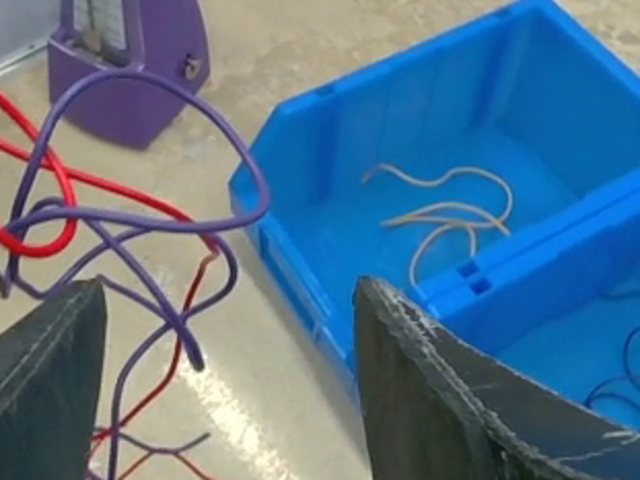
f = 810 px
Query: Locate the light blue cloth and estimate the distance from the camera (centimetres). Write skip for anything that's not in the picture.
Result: skip
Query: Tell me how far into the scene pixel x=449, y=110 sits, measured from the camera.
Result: 57.6 cm from the camera.
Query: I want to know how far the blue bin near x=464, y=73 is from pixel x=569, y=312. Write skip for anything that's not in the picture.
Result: 16.9 cm or so.
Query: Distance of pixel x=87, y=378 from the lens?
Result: That's 12.7 cm.
